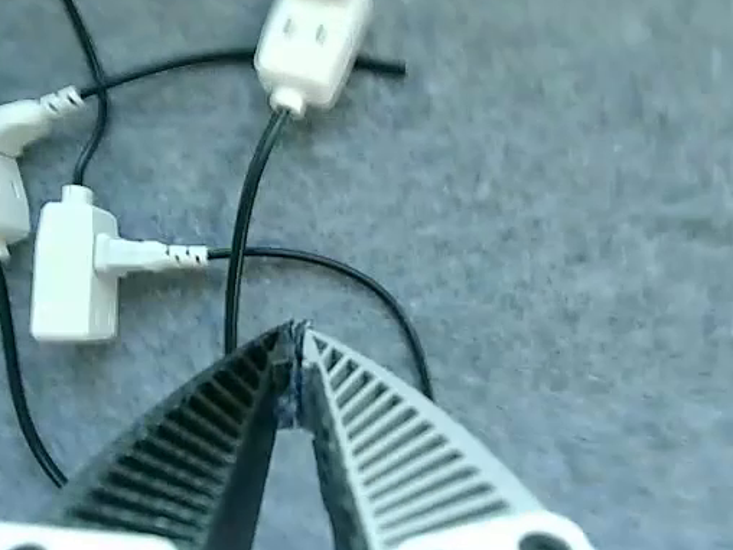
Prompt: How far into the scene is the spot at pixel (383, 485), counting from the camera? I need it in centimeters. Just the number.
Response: 9.0

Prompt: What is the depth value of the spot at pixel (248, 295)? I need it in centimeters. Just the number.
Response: 25.0

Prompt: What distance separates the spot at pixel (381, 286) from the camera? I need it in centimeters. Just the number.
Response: 24.5

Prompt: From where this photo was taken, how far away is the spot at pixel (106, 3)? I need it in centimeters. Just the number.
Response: 27.3

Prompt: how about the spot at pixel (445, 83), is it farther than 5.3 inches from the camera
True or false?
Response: True

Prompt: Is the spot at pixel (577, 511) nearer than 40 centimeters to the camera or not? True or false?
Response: True

